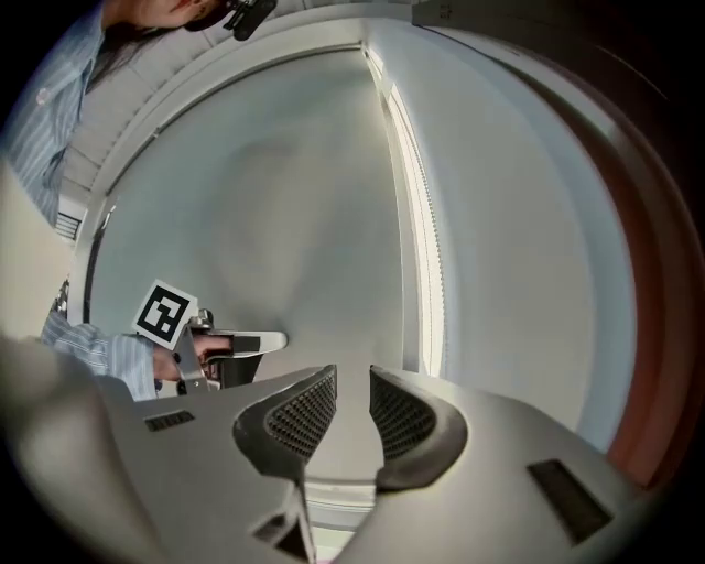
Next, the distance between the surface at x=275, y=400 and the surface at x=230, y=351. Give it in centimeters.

16.0 centimeters

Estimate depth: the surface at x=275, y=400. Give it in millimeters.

56 millimeters

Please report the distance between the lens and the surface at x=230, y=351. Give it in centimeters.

16.4 centimeters

